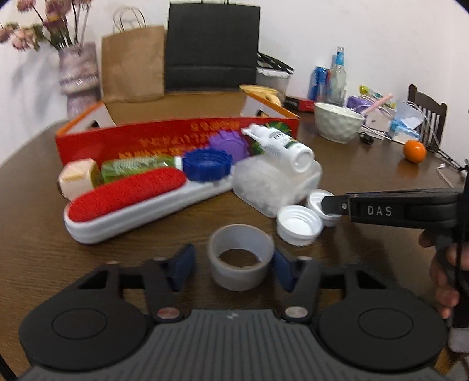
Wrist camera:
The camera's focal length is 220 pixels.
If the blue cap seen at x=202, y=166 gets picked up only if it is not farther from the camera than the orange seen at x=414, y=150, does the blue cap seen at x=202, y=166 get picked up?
yes

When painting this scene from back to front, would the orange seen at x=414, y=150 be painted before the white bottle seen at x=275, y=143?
yes

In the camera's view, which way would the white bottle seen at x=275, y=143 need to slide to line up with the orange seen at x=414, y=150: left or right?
right

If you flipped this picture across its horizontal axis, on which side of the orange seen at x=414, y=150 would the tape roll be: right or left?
left

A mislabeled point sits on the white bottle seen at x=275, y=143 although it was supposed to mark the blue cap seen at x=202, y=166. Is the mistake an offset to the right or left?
right

